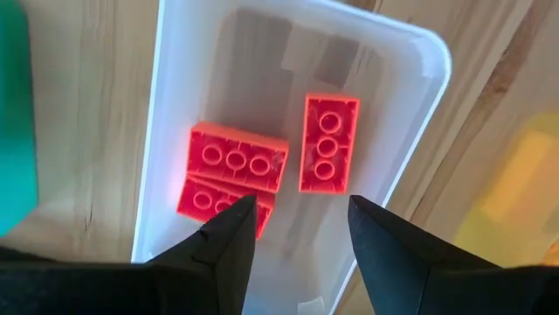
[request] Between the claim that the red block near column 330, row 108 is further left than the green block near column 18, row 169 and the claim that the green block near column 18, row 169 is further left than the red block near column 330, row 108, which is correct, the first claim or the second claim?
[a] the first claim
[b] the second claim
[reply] b
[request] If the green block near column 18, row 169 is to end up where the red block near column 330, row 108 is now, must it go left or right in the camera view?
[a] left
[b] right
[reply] b
